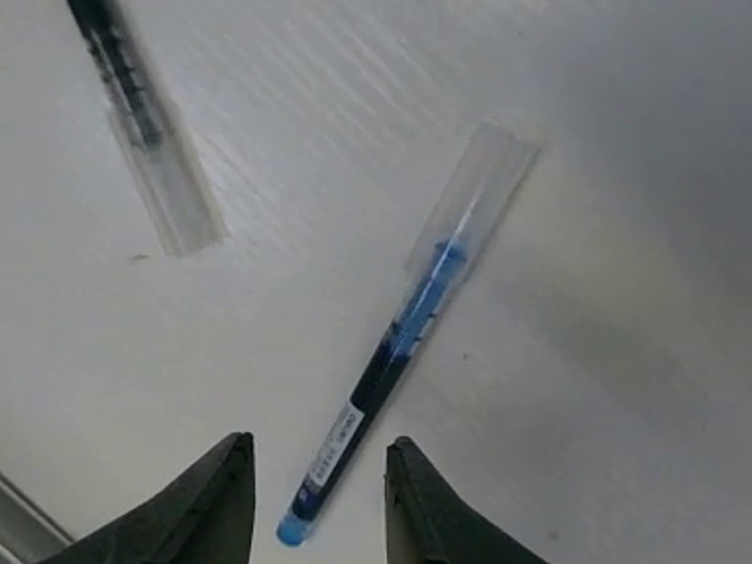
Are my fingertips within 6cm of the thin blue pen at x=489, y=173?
No.
